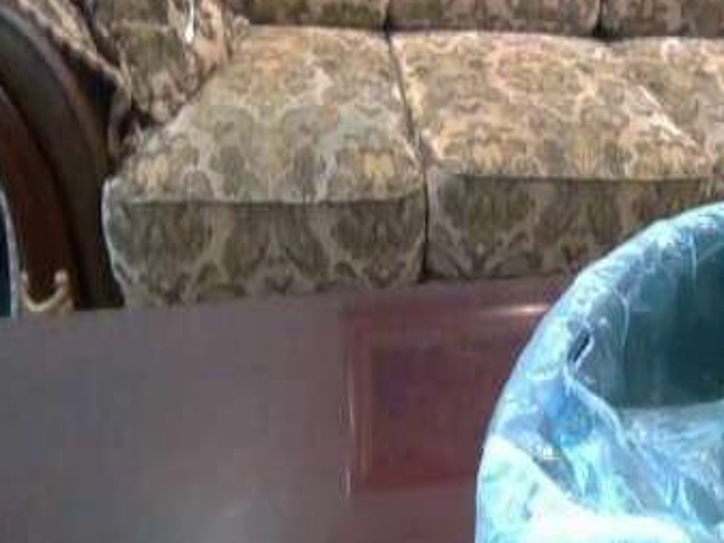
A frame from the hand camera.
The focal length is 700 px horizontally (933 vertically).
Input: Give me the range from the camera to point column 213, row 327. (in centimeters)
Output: 81.7 cm, roughly.
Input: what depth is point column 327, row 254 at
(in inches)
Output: It's 48.3 in away.
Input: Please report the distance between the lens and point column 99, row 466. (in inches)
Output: It's roughly 26.5 in from the lens.
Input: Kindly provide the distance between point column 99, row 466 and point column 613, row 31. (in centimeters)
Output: About 147.8 cm apart.
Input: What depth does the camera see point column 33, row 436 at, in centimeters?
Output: About 70.5 cm.
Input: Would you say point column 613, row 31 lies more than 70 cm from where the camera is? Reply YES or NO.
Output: YES
